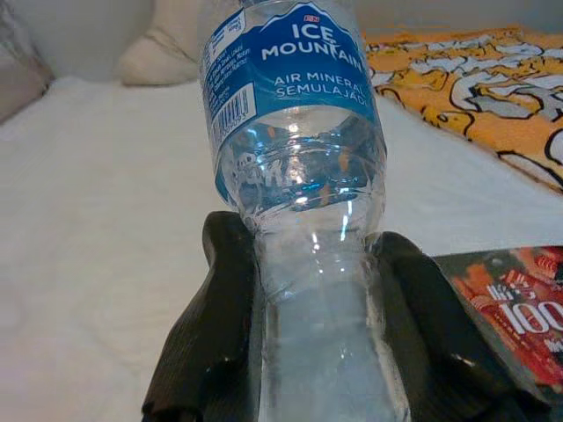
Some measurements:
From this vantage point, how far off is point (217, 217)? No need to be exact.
0.10 m
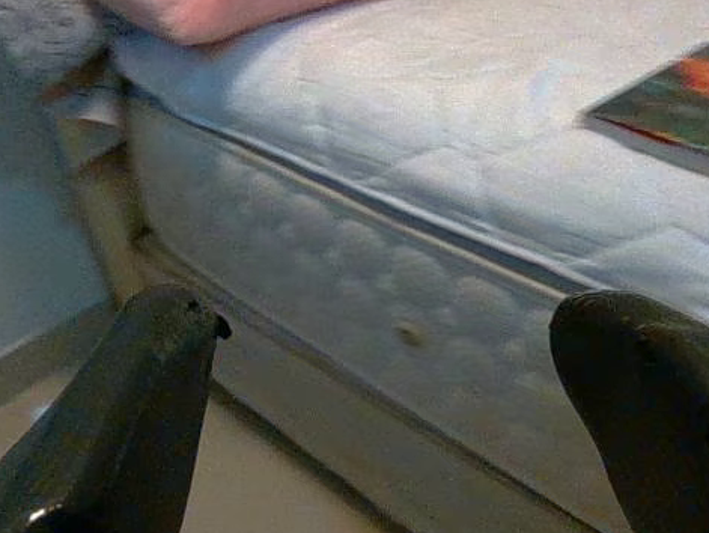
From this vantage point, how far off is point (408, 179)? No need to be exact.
0.50 m
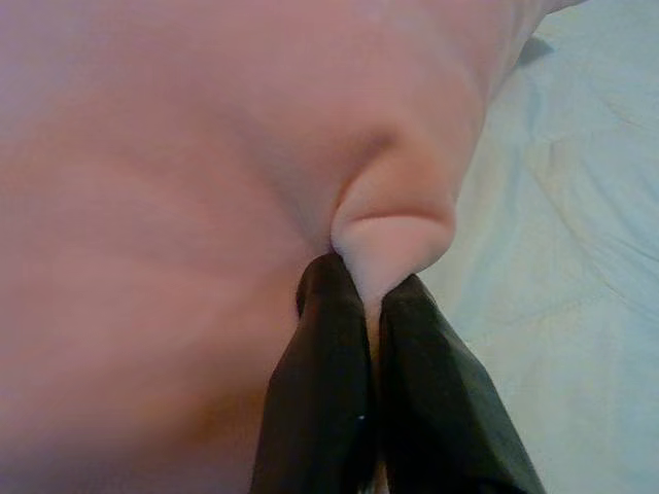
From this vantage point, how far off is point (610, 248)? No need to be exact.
0.22 m
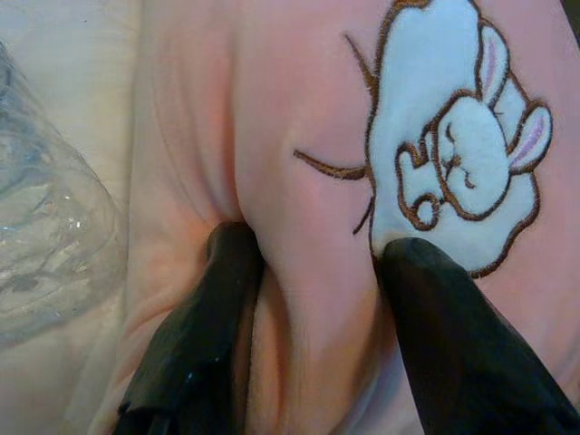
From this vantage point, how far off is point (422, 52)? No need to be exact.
0.10 m
